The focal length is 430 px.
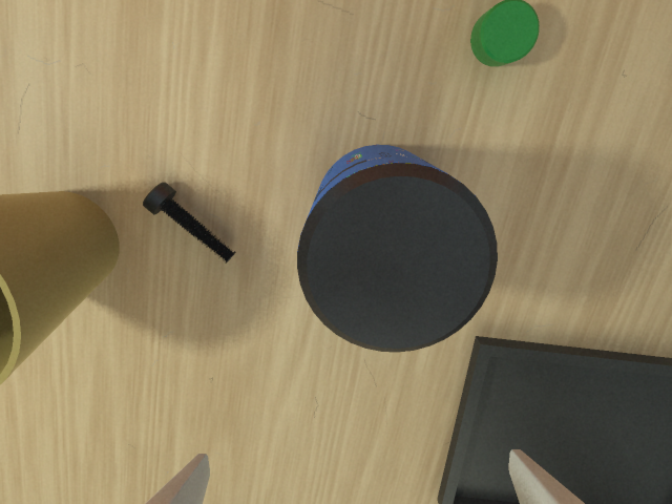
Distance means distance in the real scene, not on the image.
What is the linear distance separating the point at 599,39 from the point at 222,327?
0.913ft

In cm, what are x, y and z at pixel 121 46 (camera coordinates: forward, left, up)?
(23.7, 11.9, 11.3)

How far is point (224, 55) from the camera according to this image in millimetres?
237

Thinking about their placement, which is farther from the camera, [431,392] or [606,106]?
[431,392]

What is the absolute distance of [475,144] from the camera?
0.812 feet

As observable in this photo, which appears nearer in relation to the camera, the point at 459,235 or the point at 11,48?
the point at 459,235

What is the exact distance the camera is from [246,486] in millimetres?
328

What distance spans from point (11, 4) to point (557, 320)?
0.369m

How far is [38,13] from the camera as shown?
0.233 m

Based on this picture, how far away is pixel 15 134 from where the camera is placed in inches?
9.95

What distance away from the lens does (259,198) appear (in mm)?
260

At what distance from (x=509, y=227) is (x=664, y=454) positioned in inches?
8.20

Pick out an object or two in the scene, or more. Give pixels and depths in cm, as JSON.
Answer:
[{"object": "can", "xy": [395, 251], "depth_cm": 15.3}, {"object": "cup", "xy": [47, 266], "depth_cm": 19.4}, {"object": "bolt", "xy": [184, 217], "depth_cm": 25.1}, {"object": "tray", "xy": [562, 423], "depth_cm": 30.0}, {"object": "cylinder", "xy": [505, 33], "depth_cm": 21.1}]

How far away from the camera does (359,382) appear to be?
0.976 feet

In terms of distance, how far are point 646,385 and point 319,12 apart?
0.314 m

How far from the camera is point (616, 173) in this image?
0.251 m

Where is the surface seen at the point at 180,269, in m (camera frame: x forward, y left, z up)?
(0.276, 0.100, -0.011)

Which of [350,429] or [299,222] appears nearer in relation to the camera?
[299,222]
